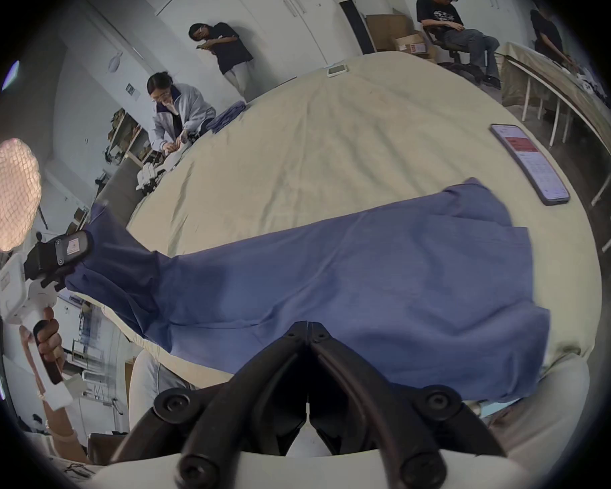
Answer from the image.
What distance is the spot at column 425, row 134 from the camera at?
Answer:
21.3 cm.
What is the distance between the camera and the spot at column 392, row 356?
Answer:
Looks like 12.4 cm.
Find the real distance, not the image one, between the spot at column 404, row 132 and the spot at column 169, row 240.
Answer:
Estimated: 55.2 cm.
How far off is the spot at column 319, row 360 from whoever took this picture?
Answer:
Somewhere near 7.4 cm.
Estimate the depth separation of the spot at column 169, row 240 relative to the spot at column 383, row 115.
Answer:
The spot at column 169, row 240 is 13.9 cm farther back.
